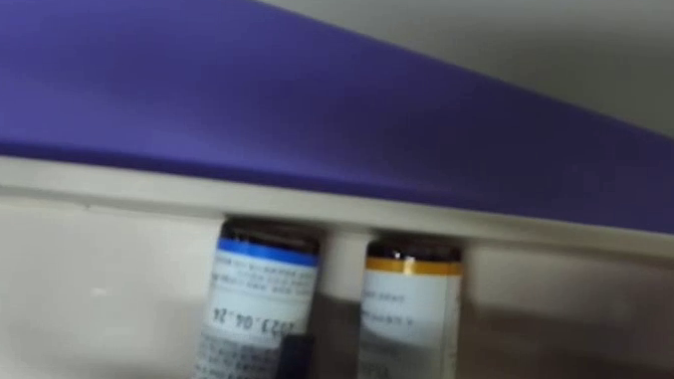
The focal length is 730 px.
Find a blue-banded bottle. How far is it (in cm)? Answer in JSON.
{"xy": [251, 320], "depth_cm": 15.9}
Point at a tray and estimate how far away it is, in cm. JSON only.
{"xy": [67, 349], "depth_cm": 17.4}
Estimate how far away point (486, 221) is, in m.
0.167
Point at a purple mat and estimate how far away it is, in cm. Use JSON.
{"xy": [38, 52], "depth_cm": 17.0}
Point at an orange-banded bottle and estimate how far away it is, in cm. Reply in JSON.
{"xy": [409, 370], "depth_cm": 16.8}
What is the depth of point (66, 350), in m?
0.174
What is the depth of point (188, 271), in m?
0.179
